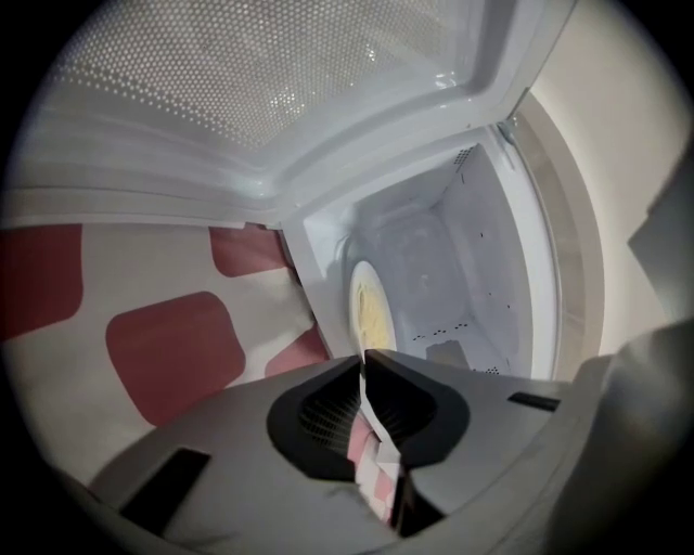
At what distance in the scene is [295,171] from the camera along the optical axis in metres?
0.095

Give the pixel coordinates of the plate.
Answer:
[372, 311]

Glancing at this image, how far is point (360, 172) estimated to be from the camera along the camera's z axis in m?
0.115

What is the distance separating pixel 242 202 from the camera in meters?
0.095

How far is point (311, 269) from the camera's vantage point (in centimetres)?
15.5

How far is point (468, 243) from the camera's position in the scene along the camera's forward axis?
0.253 m

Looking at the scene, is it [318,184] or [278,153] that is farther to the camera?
[318,184]

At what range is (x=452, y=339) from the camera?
11.96 inches

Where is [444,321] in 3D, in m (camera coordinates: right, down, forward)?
(0.220, 0.113, 0.365)

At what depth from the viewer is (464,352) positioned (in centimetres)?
24.9

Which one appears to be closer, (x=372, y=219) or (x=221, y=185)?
(x=221, y=185)

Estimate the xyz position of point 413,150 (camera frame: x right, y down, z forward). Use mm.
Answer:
(44, -93, 100)

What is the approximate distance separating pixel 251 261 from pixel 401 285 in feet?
1.057

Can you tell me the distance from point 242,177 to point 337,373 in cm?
13.0

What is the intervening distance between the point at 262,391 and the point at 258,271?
110 mm

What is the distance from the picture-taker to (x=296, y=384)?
0.068 metres

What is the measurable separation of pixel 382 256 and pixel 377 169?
0.894ft

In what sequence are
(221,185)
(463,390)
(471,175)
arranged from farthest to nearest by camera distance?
(471,175)
(221,185)
(463,390)
